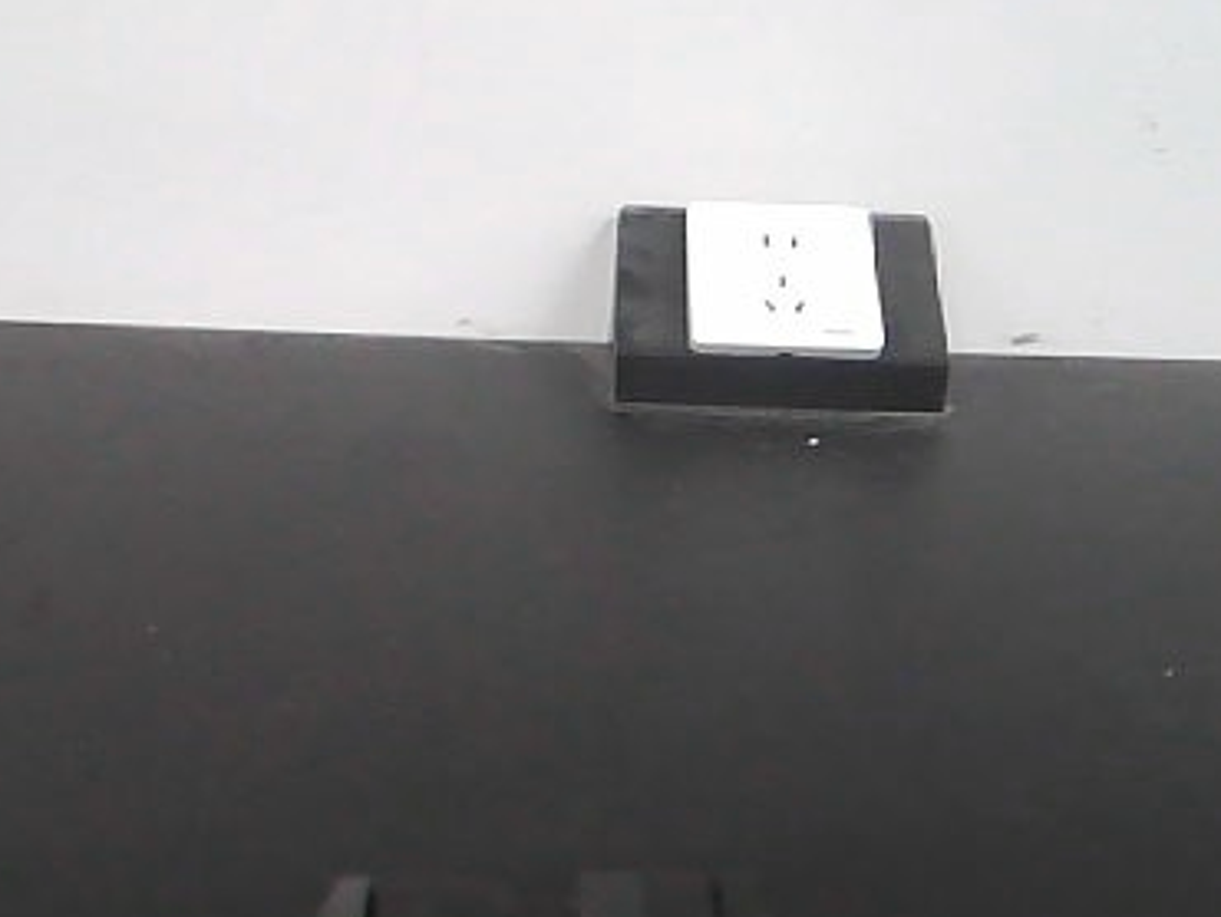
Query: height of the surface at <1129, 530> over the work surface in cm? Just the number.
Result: 0.0
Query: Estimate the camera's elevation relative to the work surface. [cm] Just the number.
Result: 24.7
